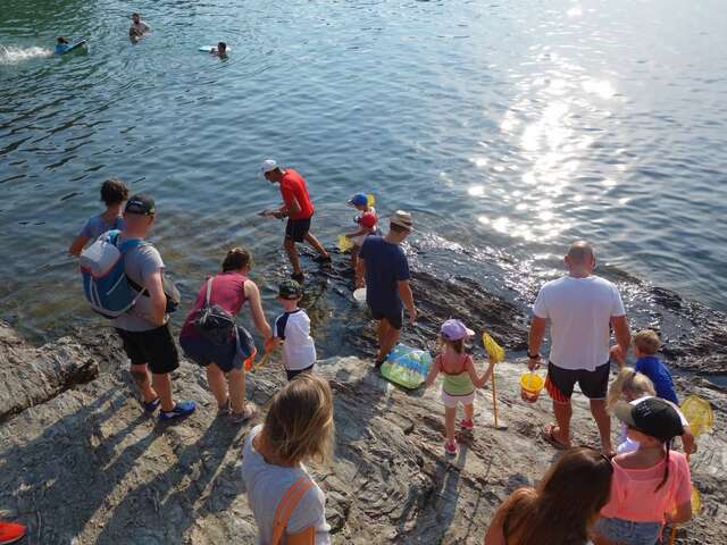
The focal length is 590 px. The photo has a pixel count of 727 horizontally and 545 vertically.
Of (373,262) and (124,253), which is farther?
(373,262)

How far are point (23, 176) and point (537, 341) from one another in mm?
14614

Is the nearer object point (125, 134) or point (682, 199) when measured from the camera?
point (682, 199)

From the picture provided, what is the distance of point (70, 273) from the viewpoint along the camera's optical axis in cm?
1131

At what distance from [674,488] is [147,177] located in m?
14.6

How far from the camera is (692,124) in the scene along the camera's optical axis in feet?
64.1

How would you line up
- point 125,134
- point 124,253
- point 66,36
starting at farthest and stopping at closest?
point 66,36 > point 125,134 > point 124,253

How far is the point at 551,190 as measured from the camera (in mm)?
15562

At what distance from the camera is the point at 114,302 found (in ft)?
17.7

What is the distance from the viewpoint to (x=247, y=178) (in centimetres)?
1587

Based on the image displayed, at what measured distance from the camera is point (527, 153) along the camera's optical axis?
17.7 meters

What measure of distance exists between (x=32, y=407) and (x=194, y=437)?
6.31 feet

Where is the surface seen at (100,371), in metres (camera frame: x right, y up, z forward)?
(-3.73, -1.41, 8.36)

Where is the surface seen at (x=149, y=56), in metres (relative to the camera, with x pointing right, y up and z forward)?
(-9.52, 9.62, 26.22)

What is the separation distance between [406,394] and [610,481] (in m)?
4.41

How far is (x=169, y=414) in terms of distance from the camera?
616cm

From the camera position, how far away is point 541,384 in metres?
7.11

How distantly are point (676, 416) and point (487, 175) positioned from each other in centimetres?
1303

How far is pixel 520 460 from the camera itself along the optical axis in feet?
20.6

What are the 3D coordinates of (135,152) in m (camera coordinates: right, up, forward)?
(-6.63, 3.49, 17.16)

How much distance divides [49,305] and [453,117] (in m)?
14.4

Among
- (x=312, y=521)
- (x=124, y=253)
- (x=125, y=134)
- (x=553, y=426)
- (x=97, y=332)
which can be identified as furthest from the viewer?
(x=125, y=134)

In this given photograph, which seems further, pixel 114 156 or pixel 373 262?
pixel 114 156
